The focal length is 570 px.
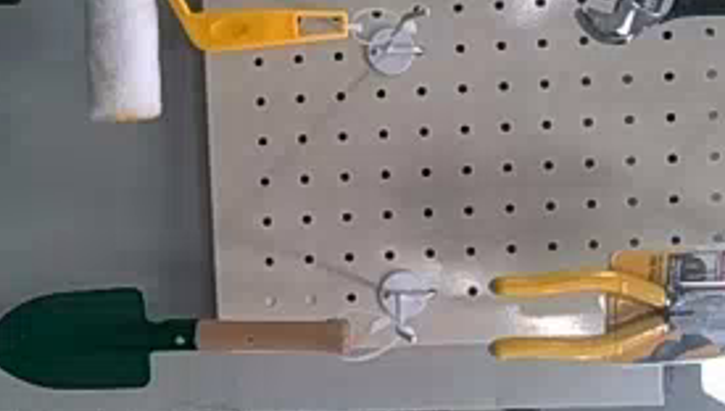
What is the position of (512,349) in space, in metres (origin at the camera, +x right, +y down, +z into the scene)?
(0.084, 0.082, 0.334)

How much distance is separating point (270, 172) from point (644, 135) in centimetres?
26.6

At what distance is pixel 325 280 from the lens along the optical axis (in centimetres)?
41.2

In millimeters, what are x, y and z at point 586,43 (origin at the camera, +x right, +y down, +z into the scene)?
(156, -115, 423)

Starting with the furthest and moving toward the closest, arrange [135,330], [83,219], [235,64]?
[83,219]
[235,64]
[135,330]

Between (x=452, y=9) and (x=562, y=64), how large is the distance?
0.287 ft

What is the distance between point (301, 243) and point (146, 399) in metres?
0.19

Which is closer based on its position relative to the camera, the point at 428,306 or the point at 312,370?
the point at 428,306

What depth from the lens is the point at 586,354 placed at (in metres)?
0.34

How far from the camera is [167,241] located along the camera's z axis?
1.456 ft

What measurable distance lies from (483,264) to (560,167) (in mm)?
88

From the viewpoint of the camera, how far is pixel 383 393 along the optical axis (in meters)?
0.45

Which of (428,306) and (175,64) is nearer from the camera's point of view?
(428,306)

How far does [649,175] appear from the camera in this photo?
426 mm

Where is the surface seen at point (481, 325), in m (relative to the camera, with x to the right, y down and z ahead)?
(0.083, 0.086, 0.419)

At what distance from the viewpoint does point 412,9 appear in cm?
41.6

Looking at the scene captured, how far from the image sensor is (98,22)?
12.38 inches

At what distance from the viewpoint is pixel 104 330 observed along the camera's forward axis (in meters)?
0.31

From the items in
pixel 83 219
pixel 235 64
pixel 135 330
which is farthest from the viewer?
pixel 83 219

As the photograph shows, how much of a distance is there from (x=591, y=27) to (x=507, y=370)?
254 mm

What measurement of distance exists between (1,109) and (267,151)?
0.764 ft

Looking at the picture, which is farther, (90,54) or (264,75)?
(264,75)

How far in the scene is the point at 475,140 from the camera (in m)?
0.42
